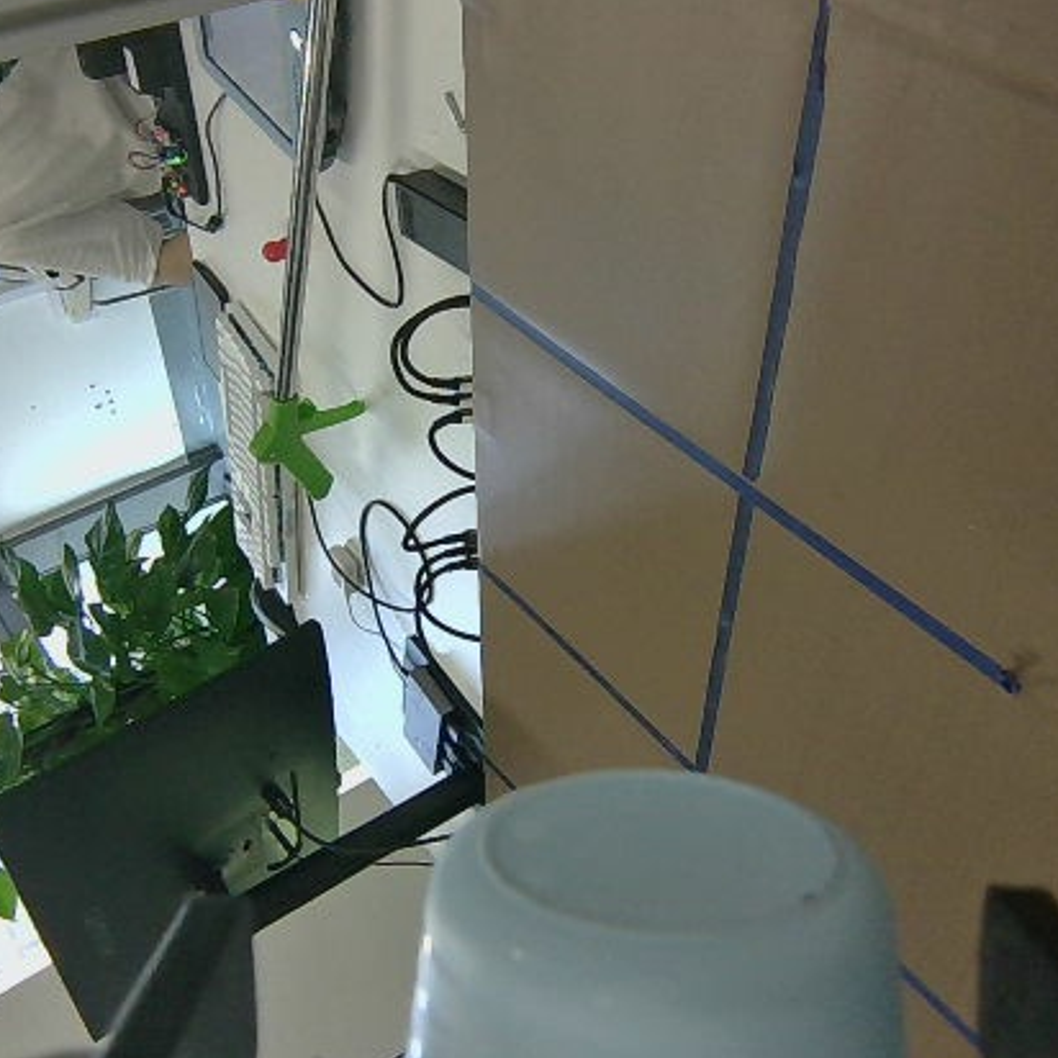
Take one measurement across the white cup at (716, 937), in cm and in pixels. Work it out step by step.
True size ≈ 5.5 cm
Edge pixels: (424, 937), (892, 937)
Apparent size = 892 − 424 = 468 px
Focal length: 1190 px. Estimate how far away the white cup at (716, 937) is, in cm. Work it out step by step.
Distance from the camera = focal length × true size ÷ apparent size = 1190 × 5.5 ÷ 468 = 14.0 cm
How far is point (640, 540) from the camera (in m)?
0.695
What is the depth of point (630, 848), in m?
0.143
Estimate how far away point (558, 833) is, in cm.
14.6
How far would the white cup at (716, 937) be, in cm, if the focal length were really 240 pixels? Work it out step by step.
Distance from the camera = focal length × true size ÷ apparent size = 240 × 5.5 ÷ 468 = 2.8 cm
